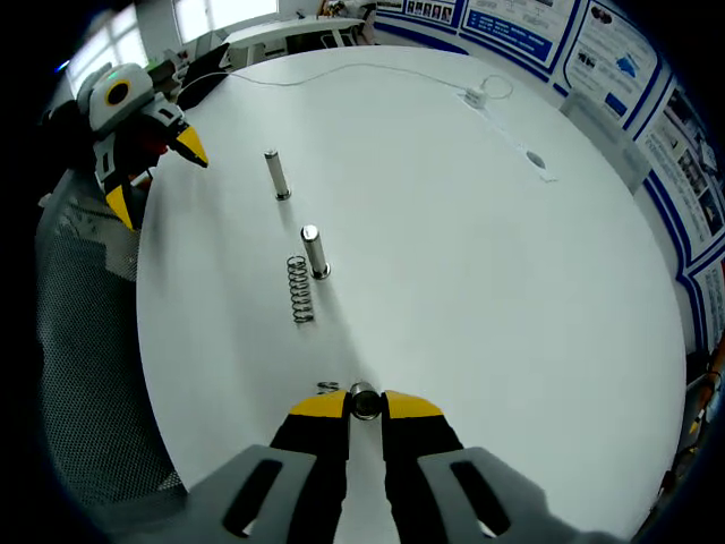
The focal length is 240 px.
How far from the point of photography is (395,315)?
181mm

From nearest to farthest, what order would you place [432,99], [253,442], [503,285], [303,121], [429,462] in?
[429,462], [253,442], [503,285], [303,121], [432,99]

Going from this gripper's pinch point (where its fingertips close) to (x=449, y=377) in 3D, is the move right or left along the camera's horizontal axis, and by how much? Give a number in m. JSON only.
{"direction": "right", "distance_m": 0.058}

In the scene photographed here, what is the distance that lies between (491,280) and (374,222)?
0.12 m

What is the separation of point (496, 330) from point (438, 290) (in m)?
0.06

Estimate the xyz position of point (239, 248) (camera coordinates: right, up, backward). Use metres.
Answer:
(-0.116, 0.030, -0.195)

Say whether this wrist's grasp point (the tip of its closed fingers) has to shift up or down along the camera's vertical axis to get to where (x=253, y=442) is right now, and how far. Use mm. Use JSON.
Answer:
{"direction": "down", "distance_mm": 60}

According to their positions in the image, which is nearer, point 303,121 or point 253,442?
point 253,442

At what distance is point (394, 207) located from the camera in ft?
0.72

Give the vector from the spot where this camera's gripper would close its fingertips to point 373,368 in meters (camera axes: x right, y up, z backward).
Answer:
(0.000, -0.002, -0.040)

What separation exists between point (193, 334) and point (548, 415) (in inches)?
13.08

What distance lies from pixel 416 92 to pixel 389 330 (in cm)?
42.8

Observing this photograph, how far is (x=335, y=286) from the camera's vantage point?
7.39 inches

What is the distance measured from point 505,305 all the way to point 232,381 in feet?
0.78

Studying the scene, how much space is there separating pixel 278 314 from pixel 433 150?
260 millimetres

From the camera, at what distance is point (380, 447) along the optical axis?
14.3 cm

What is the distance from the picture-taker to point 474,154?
268 millimetres

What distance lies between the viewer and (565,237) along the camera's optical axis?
0.23m

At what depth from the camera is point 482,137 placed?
29.1 centimetres

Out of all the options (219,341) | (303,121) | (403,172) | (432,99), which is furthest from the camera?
(432,99)

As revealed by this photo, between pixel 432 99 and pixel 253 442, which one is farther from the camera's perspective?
pixel 432 99

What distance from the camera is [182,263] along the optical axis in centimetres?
18.6

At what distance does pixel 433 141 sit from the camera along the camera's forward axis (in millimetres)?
271

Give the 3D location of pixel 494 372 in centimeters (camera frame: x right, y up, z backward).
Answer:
(10.5, -7.5, -16.7)

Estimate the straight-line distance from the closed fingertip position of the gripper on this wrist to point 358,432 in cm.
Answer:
5.2

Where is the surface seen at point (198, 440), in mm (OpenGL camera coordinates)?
(-140, -132, -128)

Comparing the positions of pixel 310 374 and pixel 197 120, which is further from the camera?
pixel 197 120
